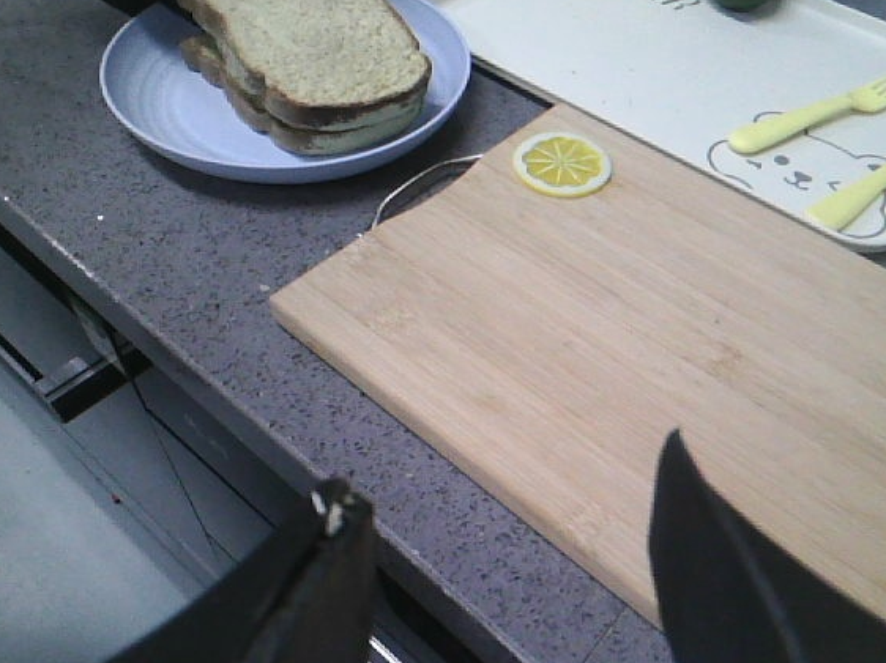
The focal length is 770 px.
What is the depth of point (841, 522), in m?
0.316
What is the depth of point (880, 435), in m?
0.346
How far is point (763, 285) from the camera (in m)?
0.404
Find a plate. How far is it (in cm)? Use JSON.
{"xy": [166, 103], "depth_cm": 49.4}
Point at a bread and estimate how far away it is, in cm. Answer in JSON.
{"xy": [312, 52], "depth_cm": 45.3}
